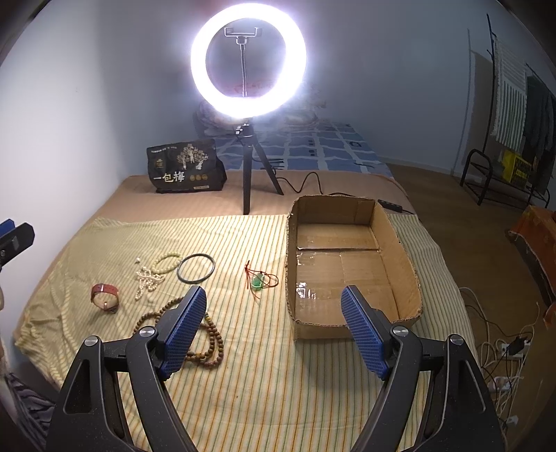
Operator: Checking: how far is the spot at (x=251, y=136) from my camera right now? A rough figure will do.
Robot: around 17 in
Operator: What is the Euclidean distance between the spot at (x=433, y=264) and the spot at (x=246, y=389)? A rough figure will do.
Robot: around 15 in
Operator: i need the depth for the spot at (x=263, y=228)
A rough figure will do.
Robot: around 17 in
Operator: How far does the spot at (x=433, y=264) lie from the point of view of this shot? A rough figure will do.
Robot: around 13 in
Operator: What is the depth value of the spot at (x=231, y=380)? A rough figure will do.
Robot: around 8 in
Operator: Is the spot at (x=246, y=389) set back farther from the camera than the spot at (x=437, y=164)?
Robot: no
